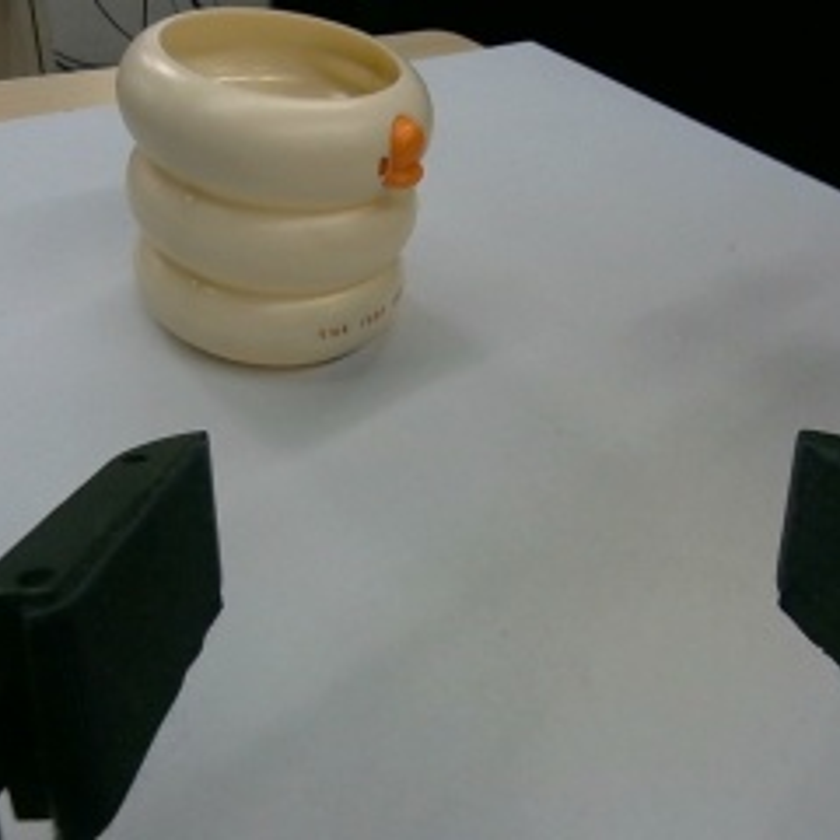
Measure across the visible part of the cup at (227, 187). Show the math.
Actual size ≈ 9.4 cm
Edges: (127, 187), (414, 187)
Size in the image = 414 - 127 = 287 px
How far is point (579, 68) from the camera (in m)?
0.62
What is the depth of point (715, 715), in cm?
22.2
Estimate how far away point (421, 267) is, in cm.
36.7
